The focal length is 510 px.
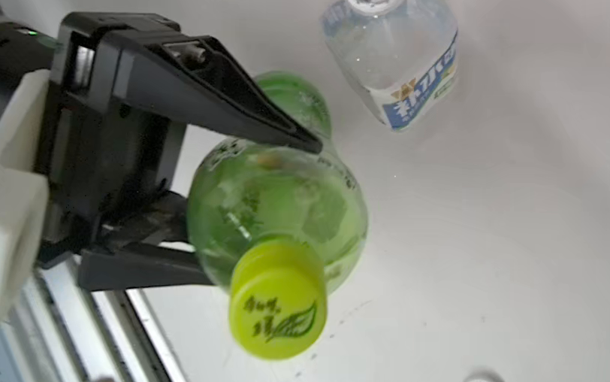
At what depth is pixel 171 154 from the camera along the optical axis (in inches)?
10.16

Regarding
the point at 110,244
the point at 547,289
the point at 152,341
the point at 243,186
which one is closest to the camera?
the point at 243,186

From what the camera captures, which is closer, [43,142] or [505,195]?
[43,142]

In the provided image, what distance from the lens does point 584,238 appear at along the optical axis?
34.4 centimetres

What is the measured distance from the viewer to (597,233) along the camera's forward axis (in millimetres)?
342

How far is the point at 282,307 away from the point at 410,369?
0.792 feet

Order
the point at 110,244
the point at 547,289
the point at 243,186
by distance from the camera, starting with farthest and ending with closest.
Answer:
the point at 547,289 > the point at 110,244 > the point at 243,186

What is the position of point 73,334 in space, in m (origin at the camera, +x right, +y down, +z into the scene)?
(-0.180, 0.103, 0.447)

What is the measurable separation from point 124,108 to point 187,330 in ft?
0.799

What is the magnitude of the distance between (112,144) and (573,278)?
30.4 cm

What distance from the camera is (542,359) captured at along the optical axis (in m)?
0.343

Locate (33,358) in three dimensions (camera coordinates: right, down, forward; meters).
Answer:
(-0.213, 0.121, 0.454)

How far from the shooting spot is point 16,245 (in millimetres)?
147

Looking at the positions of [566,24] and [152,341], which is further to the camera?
[152,341]

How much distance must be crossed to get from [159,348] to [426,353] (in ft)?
0.690

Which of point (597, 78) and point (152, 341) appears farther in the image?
point (152, 341)

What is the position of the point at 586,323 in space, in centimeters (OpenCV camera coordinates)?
(19.5, 8.4, 33.7)

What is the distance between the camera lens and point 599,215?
1.124ft

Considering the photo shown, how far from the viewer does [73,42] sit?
0.201m

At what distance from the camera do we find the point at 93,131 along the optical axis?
207 millimetres

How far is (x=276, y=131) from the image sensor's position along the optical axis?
0.674 ft

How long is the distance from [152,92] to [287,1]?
0.273 metres

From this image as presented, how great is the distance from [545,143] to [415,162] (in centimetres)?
9.8
